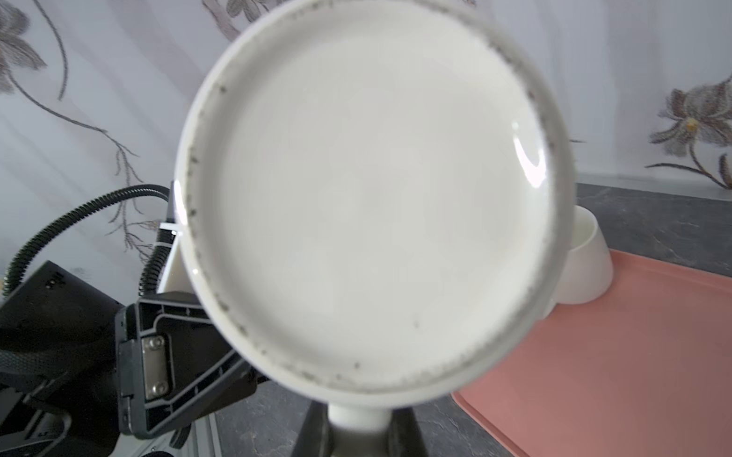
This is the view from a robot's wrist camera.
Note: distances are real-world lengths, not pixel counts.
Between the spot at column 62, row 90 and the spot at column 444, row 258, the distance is twenty-six inches.
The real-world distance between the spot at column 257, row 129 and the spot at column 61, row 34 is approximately twenty-five inches.
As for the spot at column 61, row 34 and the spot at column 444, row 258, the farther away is the spot at column 61, row 34.
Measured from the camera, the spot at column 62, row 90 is nineteen inches away.
